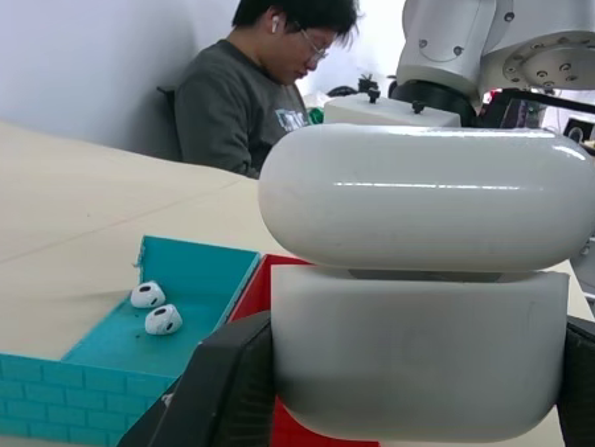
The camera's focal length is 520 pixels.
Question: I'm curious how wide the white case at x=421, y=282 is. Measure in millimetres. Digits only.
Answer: 27

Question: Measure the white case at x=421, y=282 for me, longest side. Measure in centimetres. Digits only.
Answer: 4.9

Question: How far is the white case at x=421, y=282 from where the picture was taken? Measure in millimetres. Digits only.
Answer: 82

